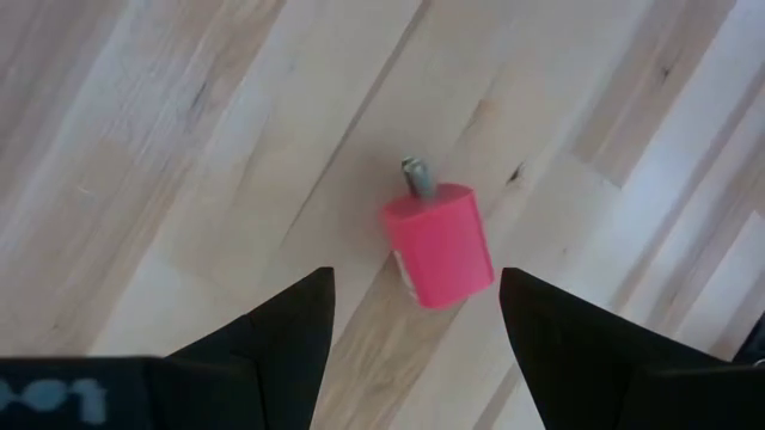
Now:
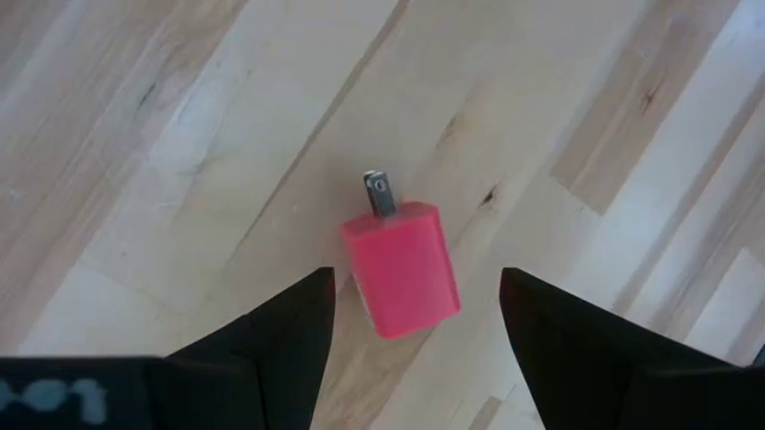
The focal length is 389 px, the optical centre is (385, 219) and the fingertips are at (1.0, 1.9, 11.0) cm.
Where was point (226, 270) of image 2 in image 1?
[279, 253]
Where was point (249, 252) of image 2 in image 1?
[299, 235]
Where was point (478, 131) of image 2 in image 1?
[502, 115]
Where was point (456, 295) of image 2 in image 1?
[490, 268]
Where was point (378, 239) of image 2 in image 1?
[418, 220]
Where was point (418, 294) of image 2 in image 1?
[458, 269]
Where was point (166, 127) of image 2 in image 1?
[218, 124]
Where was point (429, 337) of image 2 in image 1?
[462, 308]
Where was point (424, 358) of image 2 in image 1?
[458, 327]
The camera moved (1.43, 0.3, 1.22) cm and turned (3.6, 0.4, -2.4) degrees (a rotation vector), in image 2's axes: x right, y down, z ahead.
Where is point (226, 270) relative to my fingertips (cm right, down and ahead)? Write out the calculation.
Match in image 1: (279, 253)
Lens distortion: small
Corrected for the turn = (279, 253) rotated by (-3.6, -0.4, 2.4) degrees = (273, 273)
Shift in x = 273 - 226 = 47 px
Pixels from centre = 273 - 385 = -112 px
Depth = (focal length * move right - pixels from centre * move ahead) / shift = (389 * 1.43 - (-112) * 1.22) / 47 = (556.27 - (-136.64)) / 47 = 692.91 / 47 = 14.7 cm
Right of the camera = (x - centre x) * depth / focal length = (226 - 385) * 14.7 / 389 = -6.0 cm
Down from the camera = (y - centre y) * depth / focal length = (270 - 219) * 14.7 / 389 = 1.9 cm
From the fingertips = (right, down, depth) - fingertips = (-6.0, 1.9, 14.7) - (1.0, 1.9, 11.0) = (-7.0, 0.0, 3.7) cm
Between the fingers? no
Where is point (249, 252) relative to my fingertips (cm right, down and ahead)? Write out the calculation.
Match in image 1: (299, 235)
Lens distortion: small
Corrected for the turn = (299, 235) rotated by (-3.6, -0.4, 2.4) degrees = (295, 256)
Shift in x = 295 - 249 = 46 px
Pixels from centre = 295 - 385 = -90 px
Depth = (focal length * move right - pixels from centre * move ahead) / shift = (389 * 1.43 - (-90) * 1.22) / 46 = (556.27 - (-109.8)) / 46 = 666.07 / 46 = 14.5 cm
Right of the camera = (x - centre x) * depth / focal length = (249 - 385) * 14.5 / 389 = -5.1 cm
Down from the camera = (y - centre y) * depth / focal length = (252 - 219) * 14.5 / 389 = 1.2 cm
From the fingertips = (right, down, depth) - fingertips = (-5.1, 1.2, 14.5) - (1.0, 1.9, 11.0) = (-6.1, -0.7, 3.5) cm
Between the fingers? no
